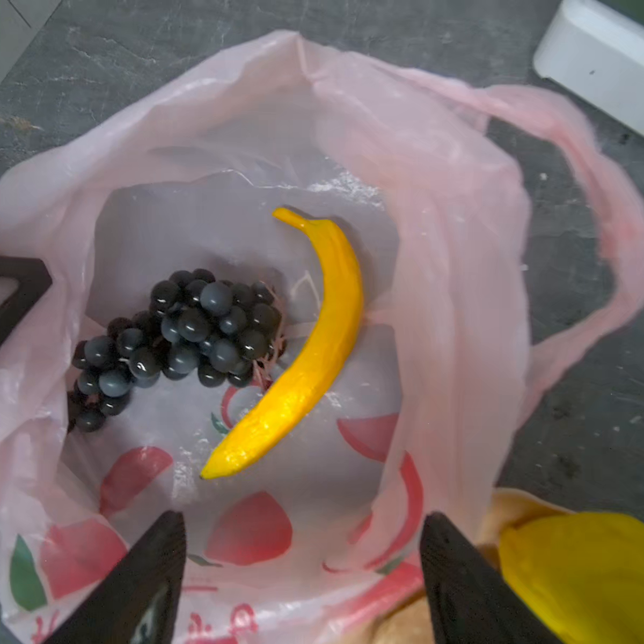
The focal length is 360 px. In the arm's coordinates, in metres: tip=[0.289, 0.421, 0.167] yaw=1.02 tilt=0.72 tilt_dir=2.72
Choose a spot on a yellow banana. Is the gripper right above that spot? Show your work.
Yellow banana: pixel (304, 383)
Where the gripper would land: (326, 460)
Gap right in the picture ~ -0.012 m
Gap up in the picture ~ 0.046 m
Picture right, in the arm's axes = (cos(yaw), sin(yaw)) = (cos(1.02), sin(1.02)) = (0.523, 0.852)
Picture up, in the arm's axes = (-sin(yaw), cos(yaw)) = (-0.852, 0.523)
Move = gap right * picture right + gap up * picture up = -0.012 * (0.523, 0.852) + 0.046 * (-0.852, 0.523) = (-0.045, 0.014) m
Target = tip + move = (0.289, 0.421) + (-0.045, 0.014) = (0.244, 0.435) m
Distance to move = sqrt((-0.045)**2 + 0.014**2) = 0.047 m
Lined up (within 0.02 m)? 0.047 >= 0.02, so no
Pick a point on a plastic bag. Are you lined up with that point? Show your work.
Plastic bag: pixel (346, 492)
Where the gripper would land: (326, 460)
Gap right in the picture ~ 0.014 m
Gap up in the picture ~ -0.019 m
Picture right, in the arm's axes = (cos(yaw), sin(yaw)) = (cos(1.02), sin(1.02)) = (0.523, 0.852)
Picture up, in the arm's axes = (-sin(yaw), cos(yaw)) = (-0.852, 0.523)
Move = gap right * picture right + gap up * picture up = 0.014 * (0.523, 0.852) + (-0.019) * (-0.852, 0.523) = (0.024, 0.002) m
Target = tip + move = (0.289, 0.421) + (0.024, 0.002) = (0.313, 0.423) m
Distance to move = sqrt(0.024**2 + 0.002**2) = 0.024 m
Lined up (within 0.02 m)? 0.024 >= 0.02, so no
